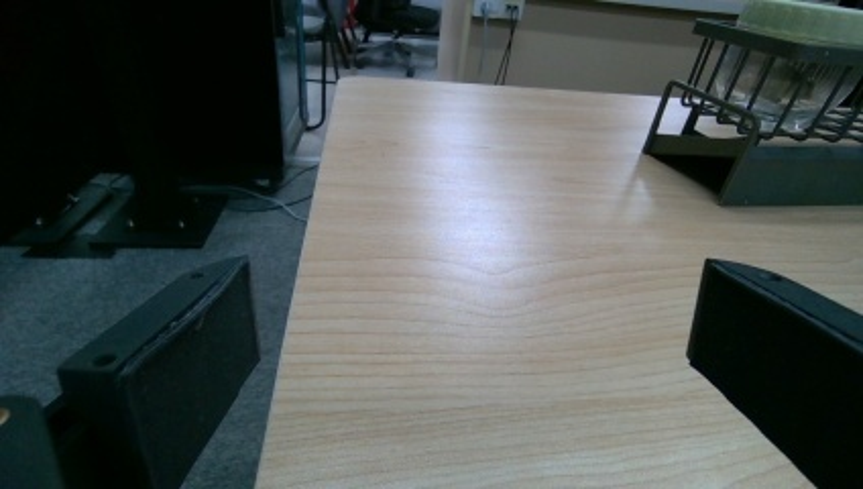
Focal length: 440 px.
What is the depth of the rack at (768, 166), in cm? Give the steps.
Physical span ≈ 10.9 cm
Edge pixels: (753, 33), (753, 204)
Span in pixels = 204 - 33 = 171 px
Distance = focal length × physical span / span in pixels = 440 × 10.9 / 171 = 28.0 cm
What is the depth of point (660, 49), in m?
1.634
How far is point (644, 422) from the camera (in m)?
0.154
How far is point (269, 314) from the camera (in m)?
1.074
